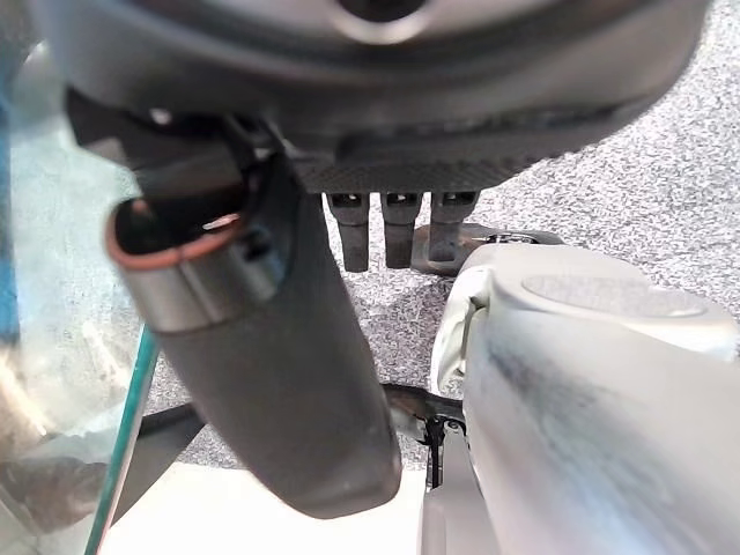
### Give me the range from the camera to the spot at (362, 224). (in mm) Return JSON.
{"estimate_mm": 139}

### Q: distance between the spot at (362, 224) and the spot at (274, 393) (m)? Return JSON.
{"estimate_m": 0.084}

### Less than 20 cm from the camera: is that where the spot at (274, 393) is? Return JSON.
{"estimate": true}

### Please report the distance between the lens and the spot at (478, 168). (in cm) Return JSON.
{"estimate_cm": 7.5}

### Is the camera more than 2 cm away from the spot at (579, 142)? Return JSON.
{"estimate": true}

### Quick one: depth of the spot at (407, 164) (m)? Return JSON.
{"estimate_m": 0.071}

